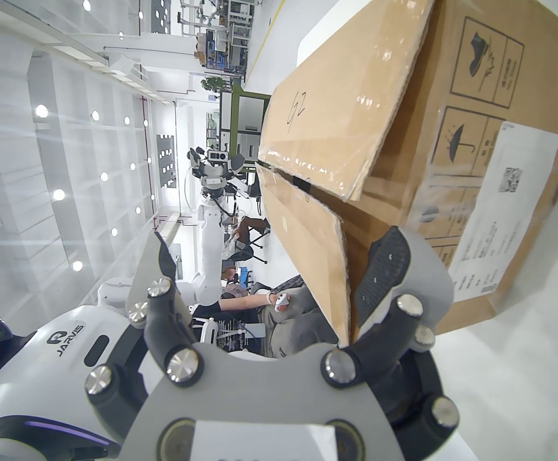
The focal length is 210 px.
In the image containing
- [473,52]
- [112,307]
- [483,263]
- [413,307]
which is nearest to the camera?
[413,307]

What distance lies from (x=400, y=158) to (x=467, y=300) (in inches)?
5.92

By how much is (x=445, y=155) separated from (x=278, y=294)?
118.7cm

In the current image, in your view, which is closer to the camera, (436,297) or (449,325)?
(436,297)

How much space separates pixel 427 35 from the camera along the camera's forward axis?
0.294 ft

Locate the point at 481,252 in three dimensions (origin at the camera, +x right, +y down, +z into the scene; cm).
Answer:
(15.9, 2.3, 14.3)

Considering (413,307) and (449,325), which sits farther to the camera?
(449,325)

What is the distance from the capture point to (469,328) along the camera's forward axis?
0.221 meters

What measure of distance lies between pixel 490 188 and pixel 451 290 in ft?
0.341

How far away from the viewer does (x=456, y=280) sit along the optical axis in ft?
0.492

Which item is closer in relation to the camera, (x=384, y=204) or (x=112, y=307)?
(x=384, y=204)

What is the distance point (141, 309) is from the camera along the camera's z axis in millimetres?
79

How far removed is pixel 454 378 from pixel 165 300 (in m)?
0.336

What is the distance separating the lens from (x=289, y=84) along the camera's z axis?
0.275m

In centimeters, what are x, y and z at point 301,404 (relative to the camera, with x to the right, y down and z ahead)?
(0.8, 4.8, 5.2)

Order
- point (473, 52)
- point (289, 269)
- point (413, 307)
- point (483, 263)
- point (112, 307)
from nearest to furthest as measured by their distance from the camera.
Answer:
1. point (413, 307)
2. point (473, 52)
3. point (483, 263)
4. point (112, 307)
5. point (289, 269)

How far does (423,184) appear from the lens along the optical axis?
0.362 feet

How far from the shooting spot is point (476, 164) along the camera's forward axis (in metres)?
0.112

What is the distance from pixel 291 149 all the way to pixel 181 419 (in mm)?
216

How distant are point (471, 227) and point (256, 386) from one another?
16.4cm

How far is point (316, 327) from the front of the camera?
0.891 m

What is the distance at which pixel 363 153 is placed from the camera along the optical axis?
11.0 centimetres

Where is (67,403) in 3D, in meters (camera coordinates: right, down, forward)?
(-0.343, 0.307, 0.306)
